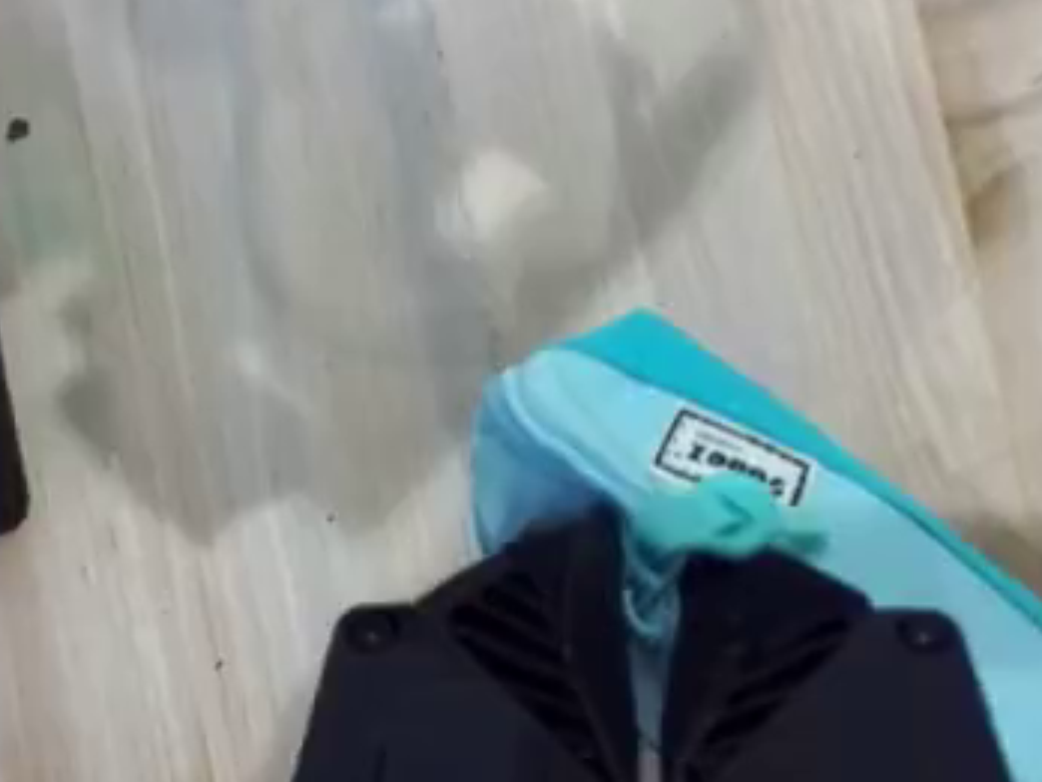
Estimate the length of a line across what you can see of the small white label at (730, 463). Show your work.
True size ≈ 2.9 cm
Opposite edges: (667, 435), (804, 495)
Size in the image = sqrt((804 - 667)^2 + (495 - 435)^2) = 150 px
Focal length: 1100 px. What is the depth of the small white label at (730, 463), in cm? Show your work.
Depth = focal length * true size / size in the image = 1100 * 2.9 / 150 = 21.3 cm
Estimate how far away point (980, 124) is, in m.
0.310
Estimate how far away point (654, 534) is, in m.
0.185
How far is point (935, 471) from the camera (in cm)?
30.9
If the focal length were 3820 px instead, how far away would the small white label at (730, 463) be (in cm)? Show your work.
Depth = focal length * true size / size in the image = 3820 * 2.9 / 150 = 73.9 cm
